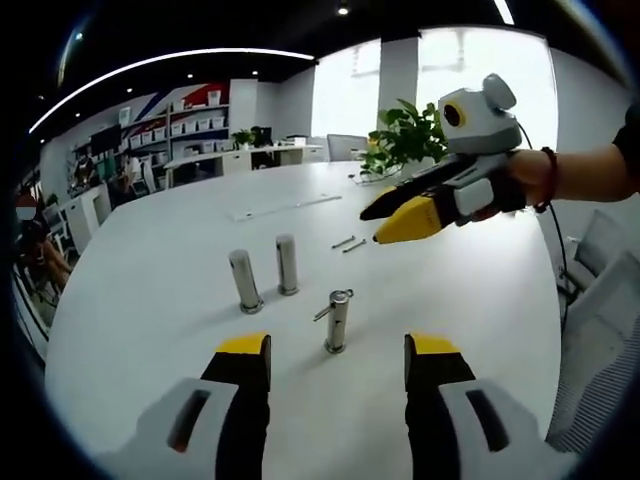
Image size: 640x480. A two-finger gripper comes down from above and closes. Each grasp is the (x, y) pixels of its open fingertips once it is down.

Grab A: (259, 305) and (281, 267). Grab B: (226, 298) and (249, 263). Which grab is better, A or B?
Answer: B

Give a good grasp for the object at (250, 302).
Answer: [[224, 285], [264, 276]]

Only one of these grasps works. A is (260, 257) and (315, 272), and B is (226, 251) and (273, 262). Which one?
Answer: A

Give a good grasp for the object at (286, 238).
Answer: [[267, 265], [305, 262]]

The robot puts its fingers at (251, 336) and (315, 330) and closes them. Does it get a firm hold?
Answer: No

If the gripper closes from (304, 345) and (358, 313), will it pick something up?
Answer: Yes

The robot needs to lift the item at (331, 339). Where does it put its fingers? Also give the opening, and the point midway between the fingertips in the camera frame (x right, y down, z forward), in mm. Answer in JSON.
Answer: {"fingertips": [[312, 312], [359, 339]], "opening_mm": 45, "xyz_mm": [1, 63, 155]}

